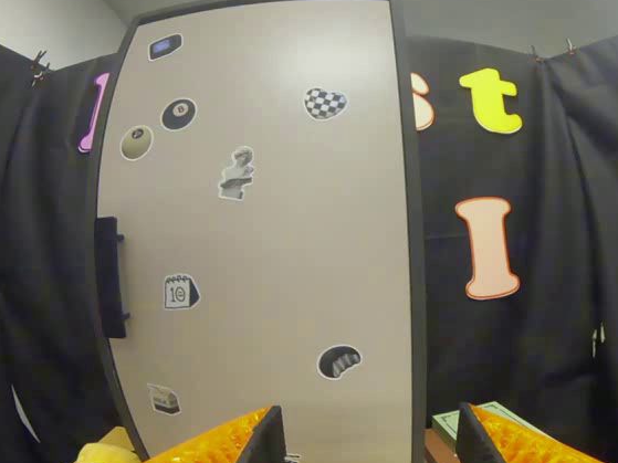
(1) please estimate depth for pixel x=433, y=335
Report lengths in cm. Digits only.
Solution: 101.7
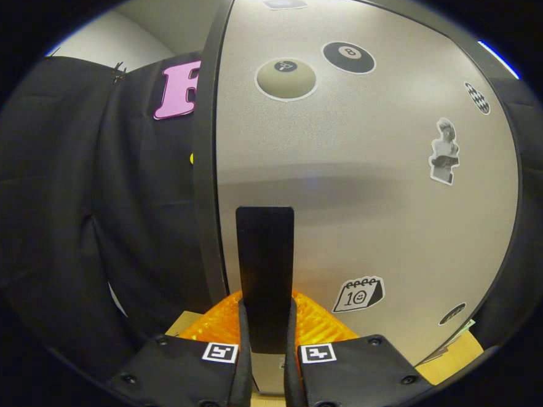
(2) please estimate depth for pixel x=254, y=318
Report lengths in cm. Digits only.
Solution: 10.4
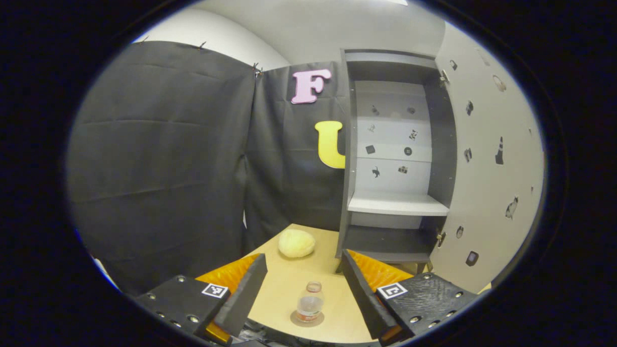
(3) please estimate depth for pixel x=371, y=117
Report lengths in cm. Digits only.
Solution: 67.5
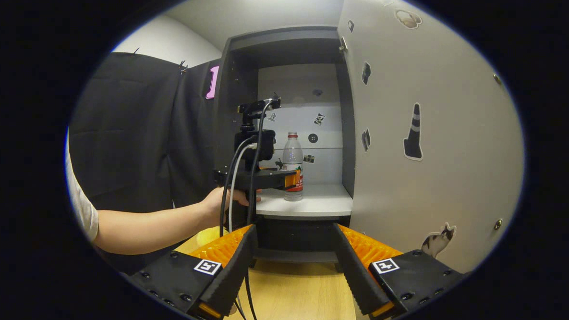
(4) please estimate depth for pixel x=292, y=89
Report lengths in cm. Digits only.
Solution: 57.5
